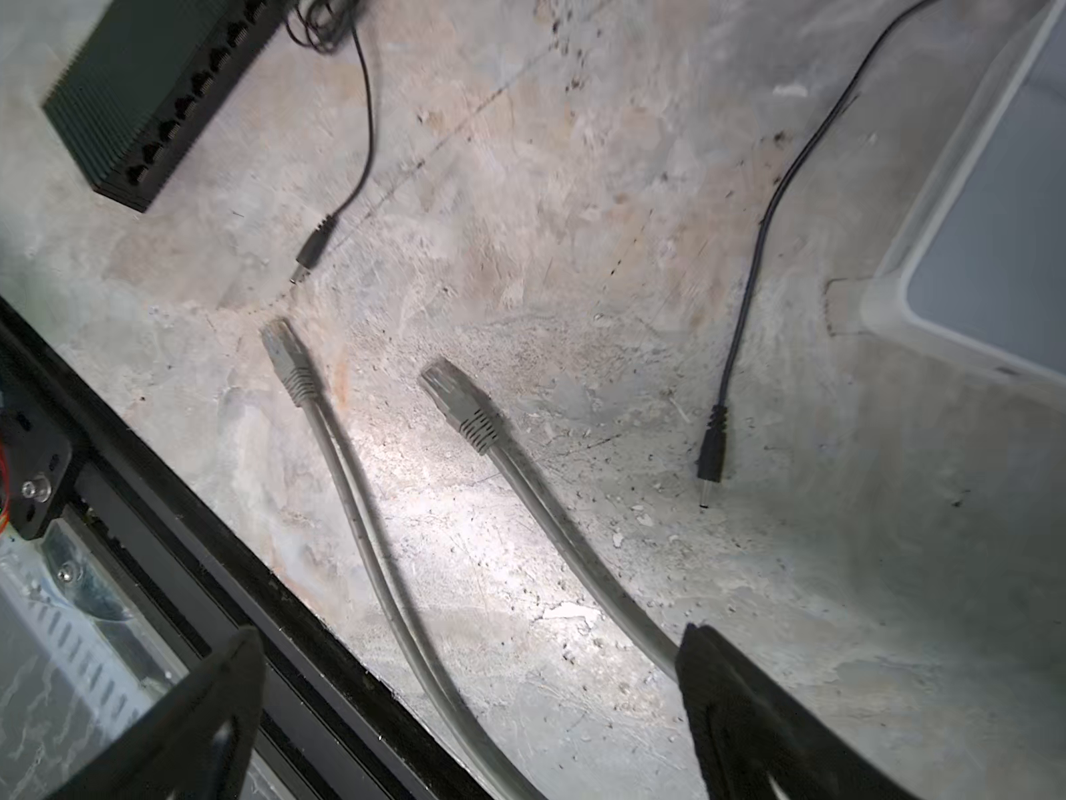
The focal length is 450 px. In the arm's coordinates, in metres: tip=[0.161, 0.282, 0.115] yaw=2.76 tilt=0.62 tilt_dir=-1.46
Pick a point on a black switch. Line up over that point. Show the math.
Black switch: at (165, 91)
Where the gripper would land: (543, 540)
Error right in the picture ≈ -0.179 m
Error up in the picture ≈ 0.201 m
Picture right, in the arm's axes = (cos(yaw), sin(yaw)) = (cos(2.76), sin(2.76)) = (-0.928, 0.372)
Picture up, in the arm's axes = (-sin(yaw), cos(yaw)) = (-0.372, -0.928)
Move = error right × picture right + error up × picture up = -0.179 × (-0.928, 0.372) + 0.201 × (-0.372, -0.928) = (0.091, -0.253) m
New position = tip + move = (0.161, 0.282) + (0.091, -0.253) = (0.252, 0.029) m
Length of the move = √(0.091² + (-0.253)²) = 0.269 m
Lined up before the move (within 0.02 m)? 0.269 ≥ 0.02, so no
